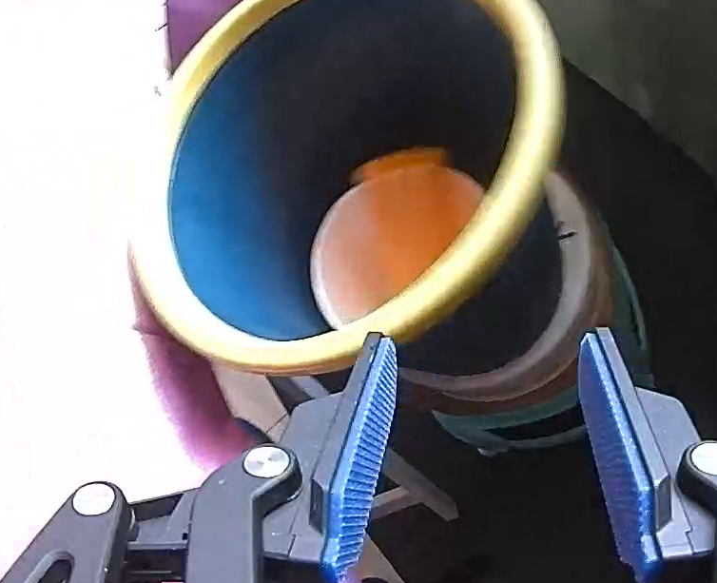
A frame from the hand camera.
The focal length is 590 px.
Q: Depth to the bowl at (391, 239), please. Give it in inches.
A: 14.6 inches.
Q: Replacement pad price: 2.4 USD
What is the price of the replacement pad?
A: 2.4 USD
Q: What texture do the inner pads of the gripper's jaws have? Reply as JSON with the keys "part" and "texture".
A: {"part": "gripper pads", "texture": "ridged"}
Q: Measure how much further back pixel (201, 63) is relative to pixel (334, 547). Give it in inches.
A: 9.4 inches.
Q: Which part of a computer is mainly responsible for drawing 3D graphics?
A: The graphics card (GPU)
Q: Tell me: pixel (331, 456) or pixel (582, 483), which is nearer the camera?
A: Pixel (331, 456).
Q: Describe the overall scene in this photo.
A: A gripper with two blue-padded jaws reaches in from the bottom of the view. In front of it is a round, open container with a yellow rim, a dark blue inside and something orange at the bottom, with other round rims behind it. The left side is very bright, while the right side is dark.
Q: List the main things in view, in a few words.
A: Gripper jaws, yellow-rimmed container, other round rims
